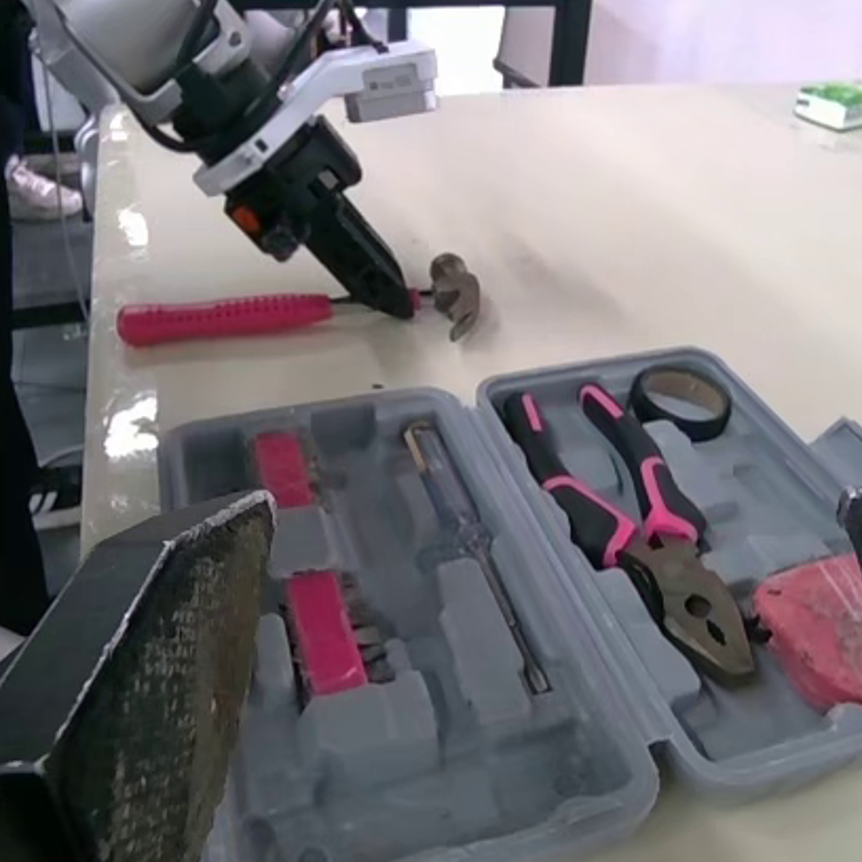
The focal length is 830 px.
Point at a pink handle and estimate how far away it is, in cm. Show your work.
Location: (265, 313)
Opposite edges: (119, 328), (330, 310)
Span in pixels = √((330 - 119)² + (328 - 310)²) = 212 px
Actual span ≈ 10.2 cm
Depth = focal length · actual span / span in pixels = 830 · 10.2 / 212 = 39.9 cm
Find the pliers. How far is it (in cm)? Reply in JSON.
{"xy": [687, 598], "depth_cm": 27.1}
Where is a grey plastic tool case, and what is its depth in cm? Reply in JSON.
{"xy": [391, 799], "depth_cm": 22.4}
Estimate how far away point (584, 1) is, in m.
1.241
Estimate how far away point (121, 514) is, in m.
0.316
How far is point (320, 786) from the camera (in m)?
0.226
